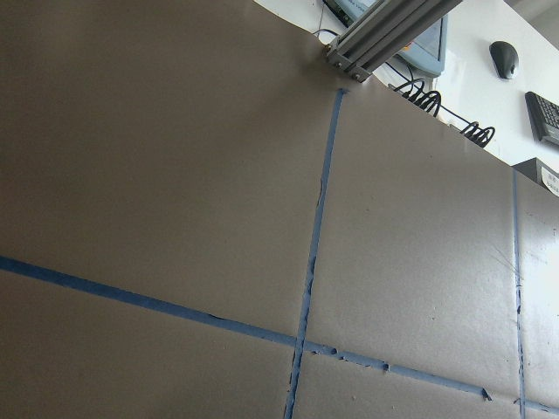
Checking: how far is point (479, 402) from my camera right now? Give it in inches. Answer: Close to 21.4 inches.
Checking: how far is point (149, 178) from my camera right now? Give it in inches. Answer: Close to 15.5 inches.
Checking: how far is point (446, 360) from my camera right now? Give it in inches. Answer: Close to 21.0 inches.
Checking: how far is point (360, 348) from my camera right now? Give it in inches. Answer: Close to 18.4 inches.
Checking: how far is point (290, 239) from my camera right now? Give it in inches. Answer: Close to 18.1 inches.
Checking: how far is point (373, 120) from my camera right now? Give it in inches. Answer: Close to 23.0 inches.
